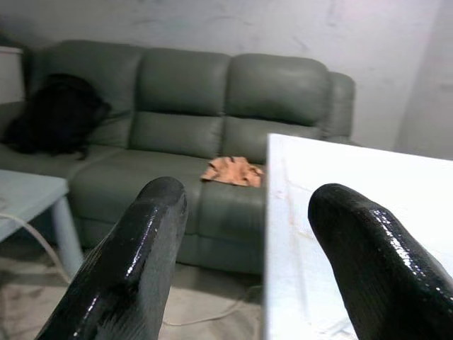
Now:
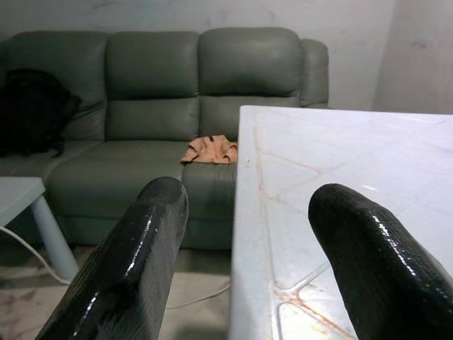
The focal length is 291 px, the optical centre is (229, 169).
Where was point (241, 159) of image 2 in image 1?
[270, 189]
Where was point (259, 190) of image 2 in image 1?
[290, 224]
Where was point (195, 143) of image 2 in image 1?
[216, 162]
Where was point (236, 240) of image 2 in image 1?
[270, 274]
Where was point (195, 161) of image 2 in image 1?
[214, 180]
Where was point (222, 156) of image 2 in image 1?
[241, 178]
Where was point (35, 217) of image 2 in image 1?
[54, 217]
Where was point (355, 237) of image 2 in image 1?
on the gripper
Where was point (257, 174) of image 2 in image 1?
[288, 207]
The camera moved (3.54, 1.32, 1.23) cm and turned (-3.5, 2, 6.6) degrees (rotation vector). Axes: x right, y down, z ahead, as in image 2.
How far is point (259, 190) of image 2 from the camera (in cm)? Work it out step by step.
In image 1: (290, 224)
Lens distortion: small
Corrected for the turn = (290, 224) rotated by (3.5, -2, -6.6) degrees = (284, 199)
Parallax in x = 284 - 259 = 25 px
Pixels from centre = 284 - 229 = 55 px
Depth = (focal length × move right - pixels from centre × move ahead) / parallax = (291 × 3.54 - 55 × 1.23) / 25 = (1030.14 - 67.65) / 25 = 962.49 / 25 = 38.5 cm
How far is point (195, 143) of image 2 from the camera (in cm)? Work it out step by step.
In image 1: (216, 162)
Lens distortion: small
Corrected for the turn = (216, 162) rotated by (3.5, -2, -6.6) degrees = (204, 146)
Parallax in x = 204 - 195 = 9 px, too small to triangulate
Estimated depth ≈ 120.0 cm
